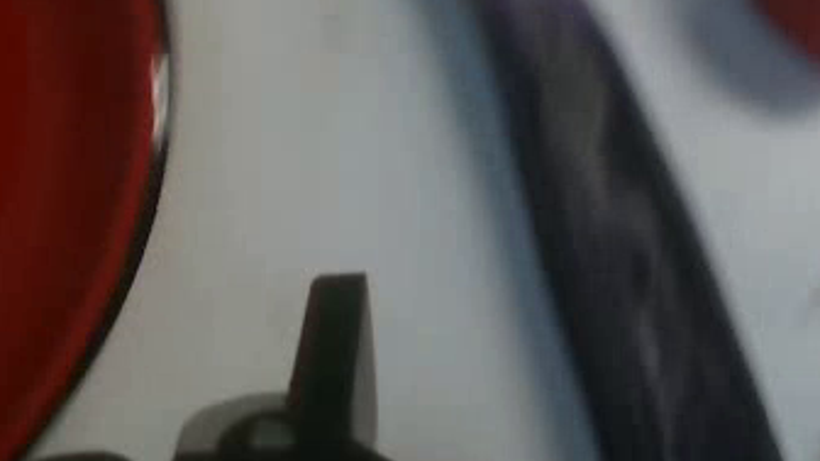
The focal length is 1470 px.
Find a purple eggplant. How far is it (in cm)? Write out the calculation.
Position in the image: (691, 454)
Edge pixels: (528, 201), (661, 155)
Size in the image = sqrt((661 - 528)^2 + (201 - 155)^2) = 141 px
Actual size ≈ 3.5 cm
Depth = focal length * actual size / size in the image = 1470 * 3.5 / 141 = 36.5 cm
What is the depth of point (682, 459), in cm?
34.0
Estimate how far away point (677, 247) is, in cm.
34.8
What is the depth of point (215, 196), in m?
0.370
